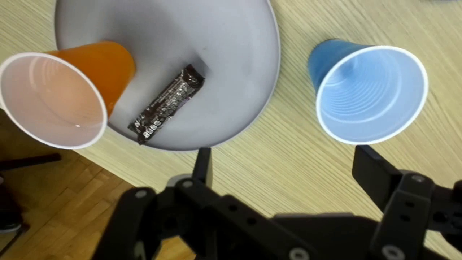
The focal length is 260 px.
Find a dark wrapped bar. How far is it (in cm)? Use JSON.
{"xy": [168, 105], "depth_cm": 32.9}
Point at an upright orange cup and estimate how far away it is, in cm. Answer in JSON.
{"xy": [108, 68], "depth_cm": 26.2}
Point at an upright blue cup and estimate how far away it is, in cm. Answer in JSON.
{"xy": [371, 93], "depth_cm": 28.4}
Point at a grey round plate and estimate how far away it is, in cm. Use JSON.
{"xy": [231, 79], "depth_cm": 33.9}
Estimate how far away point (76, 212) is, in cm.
151.2
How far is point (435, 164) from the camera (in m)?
0.407
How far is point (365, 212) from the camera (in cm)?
46.0
